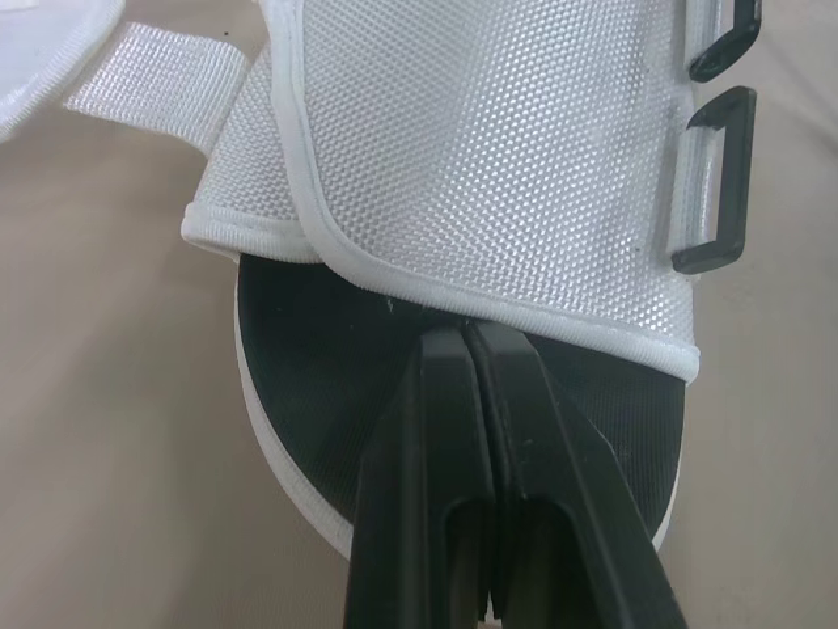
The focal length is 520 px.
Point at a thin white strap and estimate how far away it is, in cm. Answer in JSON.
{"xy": [155, 79], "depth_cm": 12.3}
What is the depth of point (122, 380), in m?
0.12
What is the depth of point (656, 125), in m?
0.12
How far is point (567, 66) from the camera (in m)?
0.11
